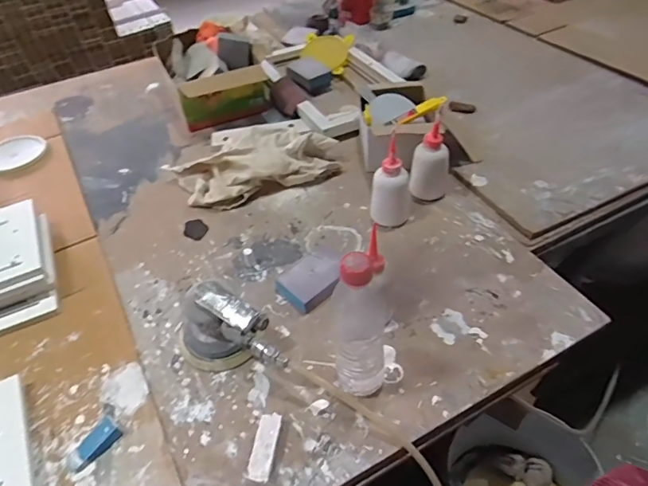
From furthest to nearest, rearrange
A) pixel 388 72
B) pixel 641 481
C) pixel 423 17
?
pixel 423 17 > pixel 388 72 > pixel 641 481

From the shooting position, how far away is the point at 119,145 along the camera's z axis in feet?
3.431

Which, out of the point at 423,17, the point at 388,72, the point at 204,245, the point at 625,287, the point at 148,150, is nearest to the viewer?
the point at 204,245

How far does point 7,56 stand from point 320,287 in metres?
1.748

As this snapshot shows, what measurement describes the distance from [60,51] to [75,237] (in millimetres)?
1366

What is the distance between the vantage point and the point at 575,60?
1.225 meters

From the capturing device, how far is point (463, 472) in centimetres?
112.3

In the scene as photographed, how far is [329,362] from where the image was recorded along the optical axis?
2.112 feet

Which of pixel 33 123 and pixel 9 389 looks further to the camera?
pixel 33 123

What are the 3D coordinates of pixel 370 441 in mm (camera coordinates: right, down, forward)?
(54, 232, 565)

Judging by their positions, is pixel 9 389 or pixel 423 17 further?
pixel 423 17

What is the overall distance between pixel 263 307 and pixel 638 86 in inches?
38.78

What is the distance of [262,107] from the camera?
1.114 metres

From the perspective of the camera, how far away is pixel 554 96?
3.631 ft

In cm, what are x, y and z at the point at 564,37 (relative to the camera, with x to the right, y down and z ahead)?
(62.4, -53.1, 125.4)

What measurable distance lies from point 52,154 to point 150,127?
0.683ft

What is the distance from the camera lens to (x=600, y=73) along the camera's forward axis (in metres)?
1.139

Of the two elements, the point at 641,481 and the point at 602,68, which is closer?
the point at 641,481

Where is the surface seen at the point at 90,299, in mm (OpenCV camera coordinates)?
(-353, 86, 732)

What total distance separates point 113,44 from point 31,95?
846 mm

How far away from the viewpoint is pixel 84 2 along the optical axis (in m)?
1.772

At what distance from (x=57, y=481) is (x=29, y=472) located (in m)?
0.033

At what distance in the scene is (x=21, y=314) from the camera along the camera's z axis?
698 millimetres
